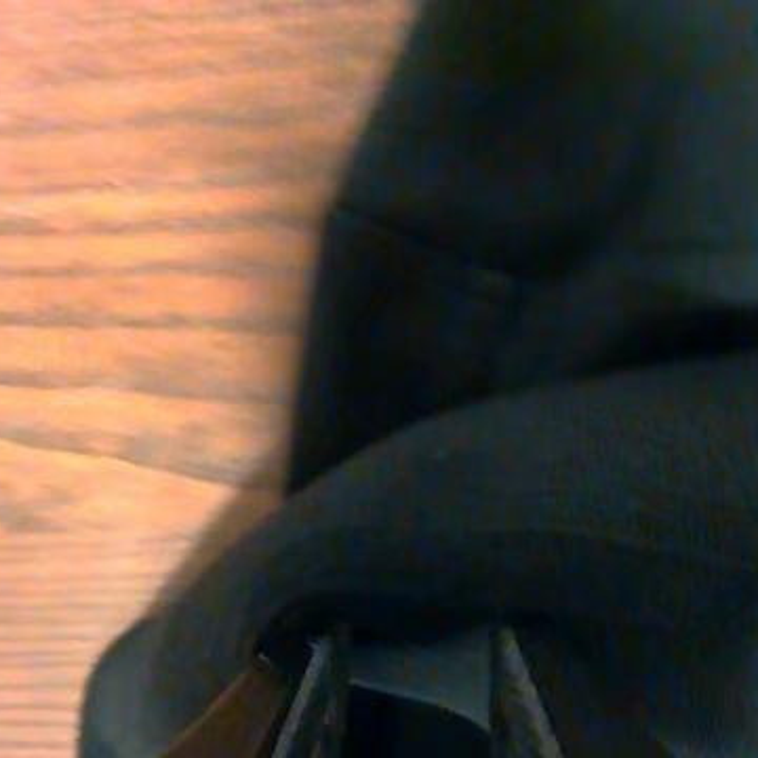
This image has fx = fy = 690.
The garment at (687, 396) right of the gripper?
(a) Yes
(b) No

a

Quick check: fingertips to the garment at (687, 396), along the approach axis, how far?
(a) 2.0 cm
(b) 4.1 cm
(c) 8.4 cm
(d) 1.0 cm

b

